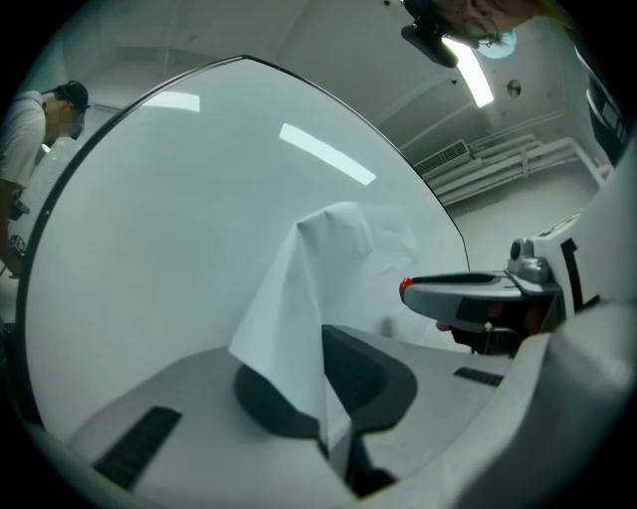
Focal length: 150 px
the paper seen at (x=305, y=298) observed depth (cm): 11.7
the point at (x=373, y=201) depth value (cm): 20.5
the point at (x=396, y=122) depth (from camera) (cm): 138.7
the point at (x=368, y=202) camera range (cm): 19.7
